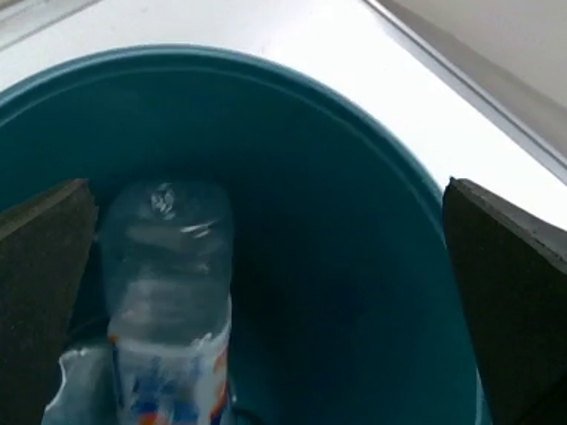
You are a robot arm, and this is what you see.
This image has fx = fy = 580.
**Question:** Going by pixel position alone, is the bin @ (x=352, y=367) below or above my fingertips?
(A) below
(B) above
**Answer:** A

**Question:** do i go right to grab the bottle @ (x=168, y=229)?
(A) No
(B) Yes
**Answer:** A

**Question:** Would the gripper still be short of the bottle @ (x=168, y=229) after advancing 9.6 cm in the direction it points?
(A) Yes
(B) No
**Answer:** B

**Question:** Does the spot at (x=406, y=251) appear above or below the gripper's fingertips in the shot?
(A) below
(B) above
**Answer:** A

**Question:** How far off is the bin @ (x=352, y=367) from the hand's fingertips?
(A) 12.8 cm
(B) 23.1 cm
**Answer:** B

